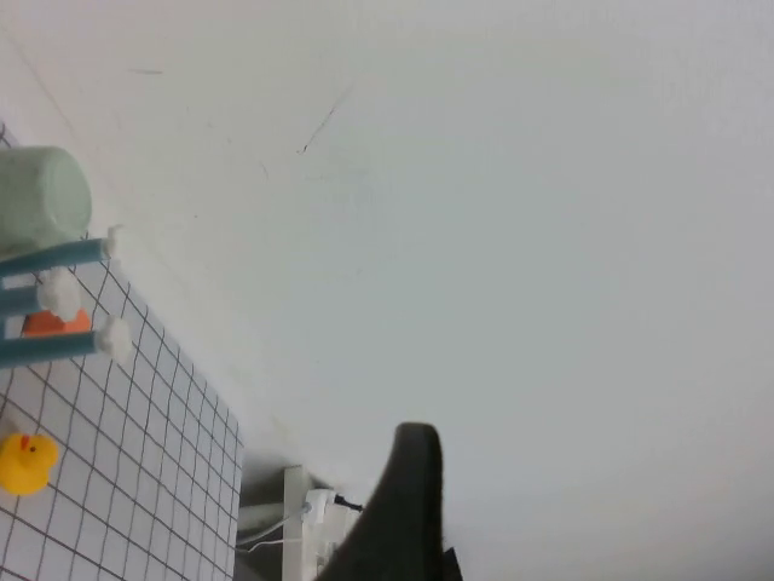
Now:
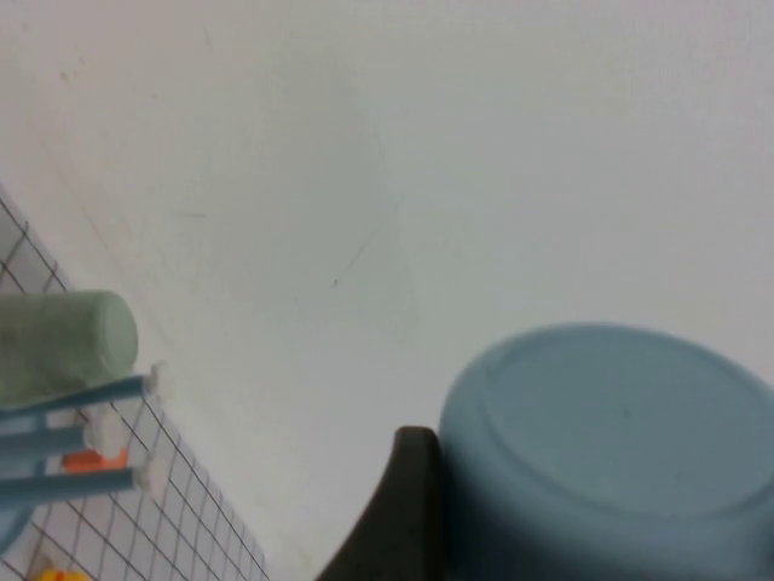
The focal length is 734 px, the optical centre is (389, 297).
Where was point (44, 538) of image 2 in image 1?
[7, 403]
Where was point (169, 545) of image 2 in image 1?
[141, 413]
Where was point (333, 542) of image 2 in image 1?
[305, 412]
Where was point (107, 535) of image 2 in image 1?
[74, 402]
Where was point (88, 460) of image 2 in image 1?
[50, 326]
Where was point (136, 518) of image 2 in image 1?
[104, 386]
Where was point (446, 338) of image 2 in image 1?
[418, 209]
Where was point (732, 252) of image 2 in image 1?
[712, 119]
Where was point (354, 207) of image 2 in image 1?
[321, 64]
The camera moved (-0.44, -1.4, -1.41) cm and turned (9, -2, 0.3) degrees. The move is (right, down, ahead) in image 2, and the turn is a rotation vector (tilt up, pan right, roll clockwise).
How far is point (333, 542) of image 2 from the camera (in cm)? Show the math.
Match in image 1: (305, 412)
Lens distortion: small
Corrected for the turn = (305, 412) rotated by (-9, 2, -0.3) degrees = (329, 534)
Shift in y = 534 - 542 = -8 px, too small to triangulate
Estimated depth ≈ 103.5 cm
